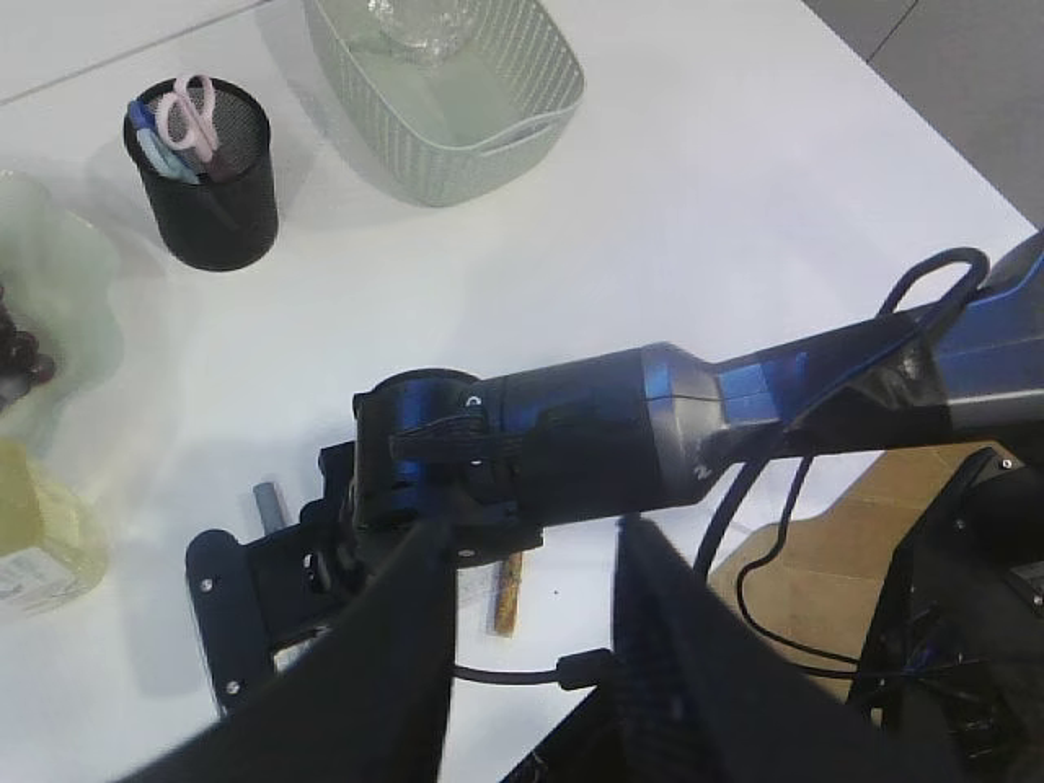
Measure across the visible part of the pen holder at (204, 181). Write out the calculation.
Real size ~ 8.5 cm
Edge pixels: (150, 204), (270, 156)
Size in pixels = sqrt((270 - 150)**2 + (204 - 156)**2) = 129 px
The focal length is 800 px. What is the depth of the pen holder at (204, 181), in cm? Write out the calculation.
Depth = focal length * real size / size in pixels = 800 * 8.5 / 129 = 52.7 cm
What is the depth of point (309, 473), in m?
0.527
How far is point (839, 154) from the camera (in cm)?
74.8
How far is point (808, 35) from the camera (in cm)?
80.4
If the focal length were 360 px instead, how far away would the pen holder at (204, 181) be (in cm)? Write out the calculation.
Depth = focal length * real size / size in pixels = 360 * 8.5 / 129 = 23.7 cm
